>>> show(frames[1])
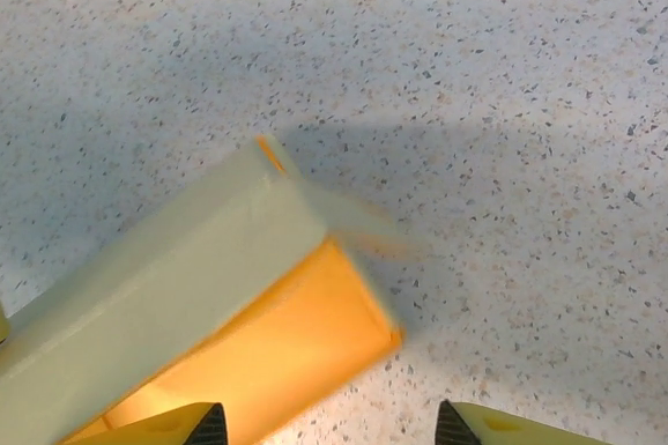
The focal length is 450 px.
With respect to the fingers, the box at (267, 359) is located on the left.
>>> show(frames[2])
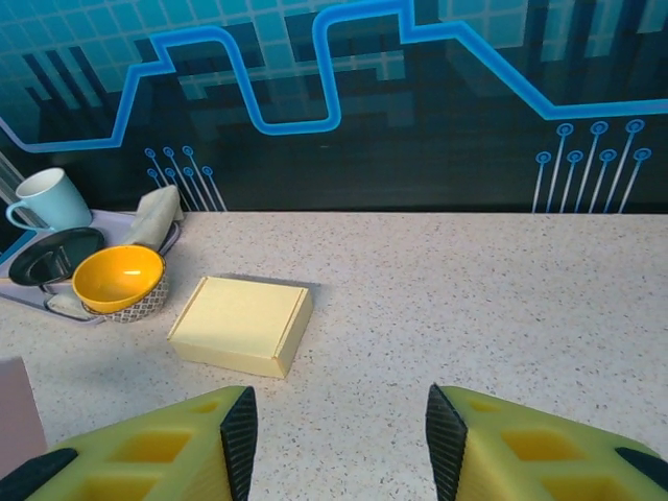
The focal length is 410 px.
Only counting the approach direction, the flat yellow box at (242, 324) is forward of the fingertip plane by 33.1cm.
